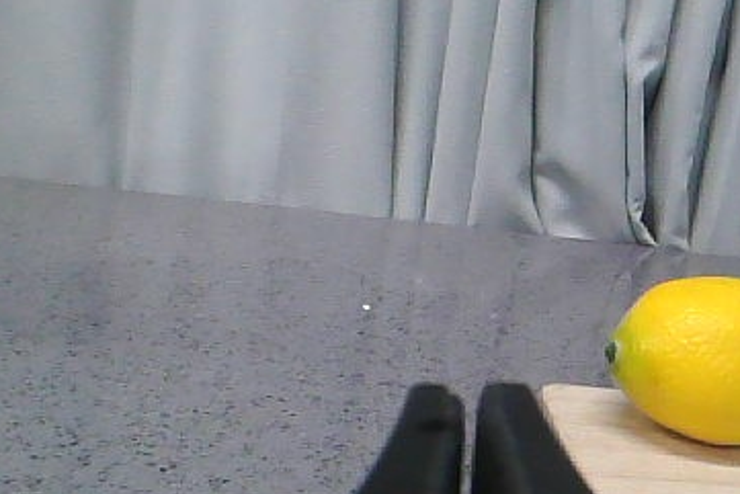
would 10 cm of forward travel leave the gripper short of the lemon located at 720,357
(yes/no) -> Yes.
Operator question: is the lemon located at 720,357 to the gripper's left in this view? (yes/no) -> No.
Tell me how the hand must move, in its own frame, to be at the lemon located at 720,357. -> Right by 9.5 cm / down by 12.5 cm / forward by 22.8 cm.
